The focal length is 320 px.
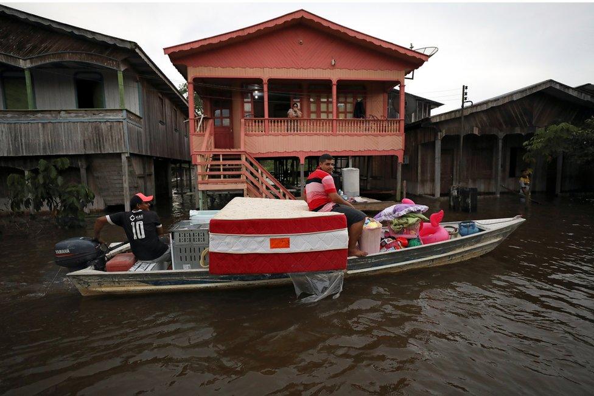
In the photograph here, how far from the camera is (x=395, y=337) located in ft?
13.8

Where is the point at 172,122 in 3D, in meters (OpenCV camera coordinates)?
(-7.40, -4.47, 19.28)

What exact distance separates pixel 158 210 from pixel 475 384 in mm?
14004

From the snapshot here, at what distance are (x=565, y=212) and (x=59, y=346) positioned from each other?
15449mm

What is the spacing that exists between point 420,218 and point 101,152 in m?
11.2

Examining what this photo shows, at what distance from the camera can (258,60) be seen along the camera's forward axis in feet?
41.2

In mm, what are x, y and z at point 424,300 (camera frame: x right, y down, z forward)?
(2073, 1657, 5270)

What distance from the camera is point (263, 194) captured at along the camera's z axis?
33.5 feet

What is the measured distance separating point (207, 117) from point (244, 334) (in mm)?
10764

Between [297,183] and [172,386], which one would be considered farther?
[297,183]

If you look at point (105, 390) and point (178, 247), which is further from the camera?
point (178, 247)

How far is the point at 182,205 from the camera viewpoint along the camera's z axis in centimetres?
1689

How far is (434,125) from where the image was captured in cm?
1467

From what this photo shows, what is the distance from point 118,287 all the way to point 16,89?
12.2 m

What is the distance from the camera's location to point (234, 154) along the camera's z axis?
40.0 ft

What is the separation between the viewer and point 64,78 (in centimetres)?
1274

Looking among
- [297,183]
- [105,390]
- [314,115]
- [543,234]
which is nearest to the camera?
[105,390]

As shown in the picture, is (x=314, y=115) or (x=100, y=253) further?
(x=314, y=115)

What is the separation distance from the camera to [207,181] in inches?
412

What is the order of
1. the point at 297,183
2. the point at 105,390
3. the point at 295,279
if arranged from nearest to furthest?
1. the point at 105,390
2. the point at 295,279
3. the point at 297,183

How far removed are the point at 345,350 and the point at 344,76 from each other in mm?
11511

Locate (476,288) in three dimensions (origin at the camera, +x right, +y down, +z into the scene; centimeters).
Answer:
(315, 159, 570)

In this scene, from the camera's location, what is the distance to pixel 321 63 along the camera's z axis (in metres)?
13.0
